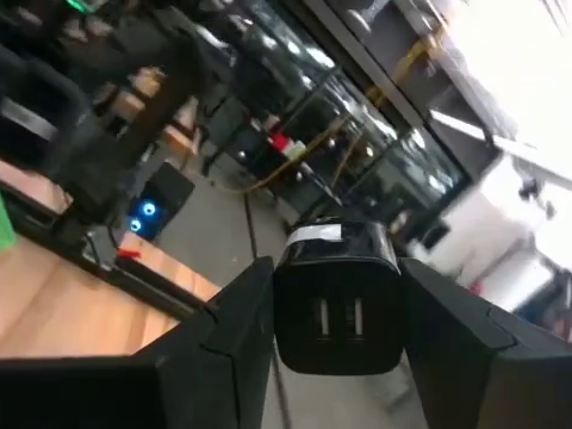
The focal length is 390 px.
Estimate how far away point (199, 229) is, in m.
3.208
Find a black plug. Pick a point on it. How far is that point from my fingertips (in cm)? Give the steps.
Where the fingertips would meet: pixel (343, 277), depth ≈ 10.9 cm
Black plug: pixel (336, 297), depth ≈ 9.5 cm
Ahead = object depth - fingertip depth = 9.5 - 10.9 = -1.4 cm
Right of the fingertips ≈ -0.3 cm
Down from the fingertips ≈ 0.3 cm
Straight-line distance = √(ahead² + right² + down²) = √((-1.4)² + (-0.3)² + 0.3²) = 1.5 cm
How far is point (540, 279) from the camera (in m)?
3.983
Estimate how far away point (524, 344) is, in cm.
6.0
